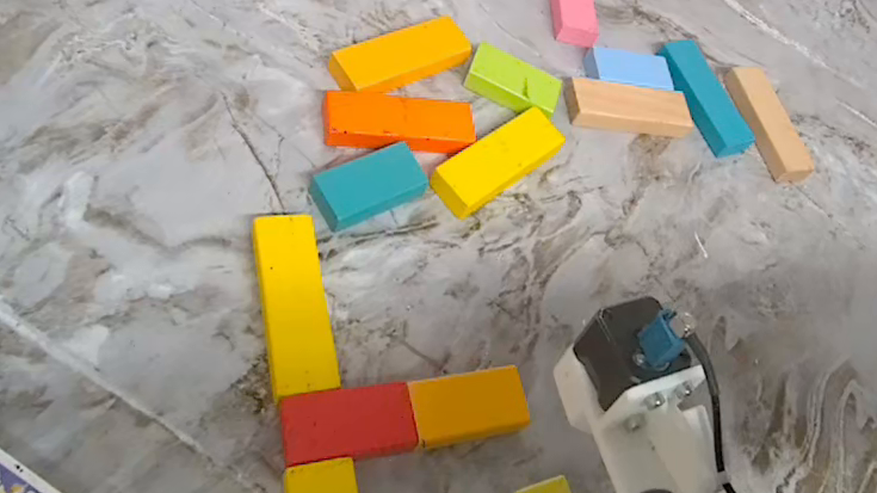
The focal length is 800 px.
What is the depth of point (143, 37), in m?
0.45
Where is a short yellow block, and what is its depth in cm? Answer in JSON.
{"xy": [523, 141], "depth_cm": 48.8}
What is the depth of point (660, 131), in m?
0.55
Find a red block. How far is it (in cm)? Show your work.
Pixel: (349, 420)
Opposite edges: (281, 431), (413, 416)
Span in the image = √((413 - 281)² + (431 - 416)²) = 133 px
Actual span ≈ 6.0 cm
Distance from the camera = focal length × actual span / span in the image = 800 × 6.0 / 133 = 36.1 cm
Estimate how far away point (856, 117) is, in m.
0.64
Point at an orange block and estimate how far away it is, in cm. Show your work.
Pixel: (372, 122)
Opposite edges: (324, 117), (474, 128)
Span in the image = √((474 - 324)² + (128 - 117)²) = 150 px
Actual span ≈ 8.8 cm
Distance from the camera = focal length × actual span / span in the image = 800 × 8.8 / 150 = 46.9 cm
